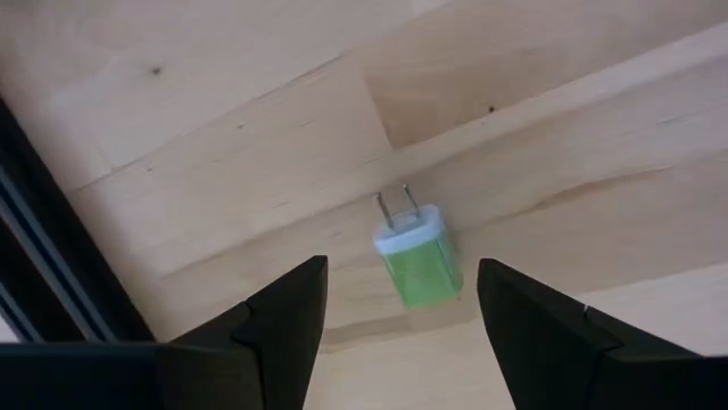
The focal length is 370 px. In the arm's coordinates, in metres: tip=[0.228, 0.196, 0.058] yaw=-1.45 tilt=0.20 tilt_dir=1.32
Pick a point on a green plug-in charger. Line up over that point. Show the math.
Green plug-in charger: pixel (420, 256)
Where the gripper would land: (412, 225)
Error right in the picture ≈ 0.004 m
Error up in the picture ≈ -0.012 m
Picture right, in the arm's axes = (cos(yaw), sin(yaw)) = (cos(-1.45), sin(-1.45)) = (0.121, -0.993)
Picture up, in the arm's axes = (-sin(yaw), cos(yaw)) = (0.993, 0.121)
Move = error right · picture right + error up · picture up = 0.004 · (0.121, -0.993) + (-0.012) · (0.993, 0.121) = (-0.011, -0.005) m
New position = tip + move = (0.228, 0.196) + (-0.011, -0.005) = (0.217, 0.191) m
Distance to move = √((-0.011)² + (-0.005)²) = 0.012 m
Lined up before moving (within 0.02 m)? 0.012 < 0.02, so yes
